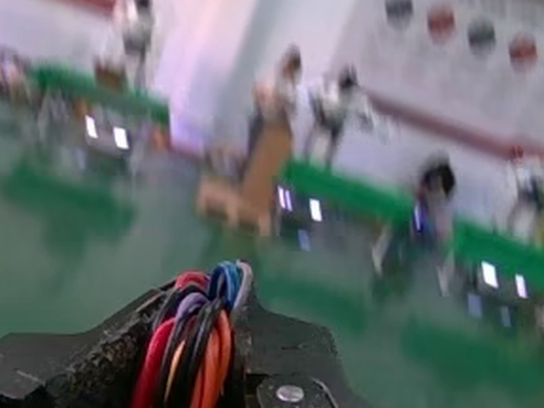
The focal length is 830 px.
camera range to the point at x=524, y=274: 675 centimetres
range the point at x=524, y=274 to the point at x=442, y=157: 147 centimetres
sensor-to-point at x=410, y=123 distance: 773 centimetres
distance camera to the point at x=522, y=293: 677 centimetres
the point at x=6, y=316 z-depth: 336 centimetres
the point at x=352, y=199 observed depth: 685 centimetres
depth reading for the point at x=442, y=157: 776 centimetres
